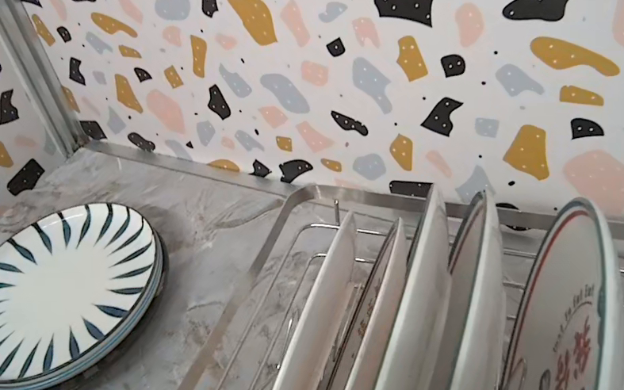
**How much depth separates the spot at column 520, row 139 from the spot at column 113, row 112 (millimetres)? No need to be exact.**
251

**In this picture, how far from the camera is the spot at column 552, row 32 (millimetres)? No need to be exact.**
423

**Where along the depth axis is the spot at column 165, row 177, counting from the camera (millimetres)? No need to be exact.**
679

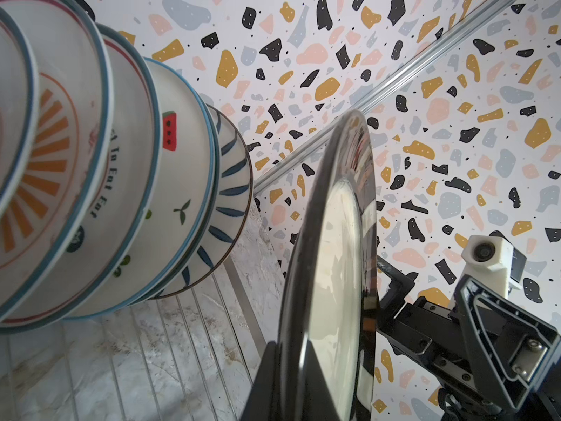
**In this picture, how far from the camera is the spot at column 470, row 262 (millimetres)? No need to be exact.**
238

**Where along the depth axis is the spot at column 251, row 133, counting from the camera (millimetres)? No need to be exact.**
610

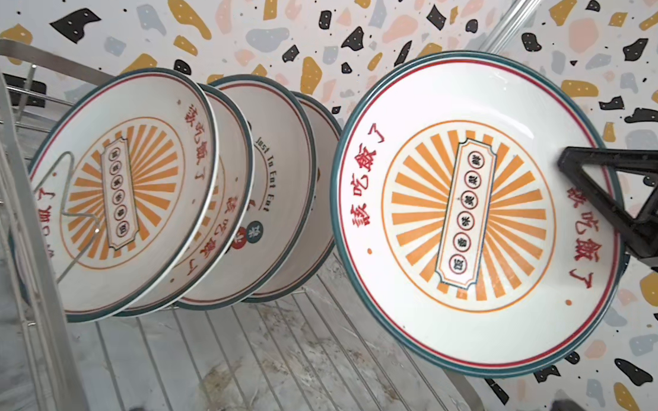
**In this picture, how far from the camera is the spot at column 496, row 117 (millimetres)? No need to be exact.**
283

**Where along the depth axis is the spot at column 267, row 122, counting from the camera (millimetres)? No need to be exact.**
354

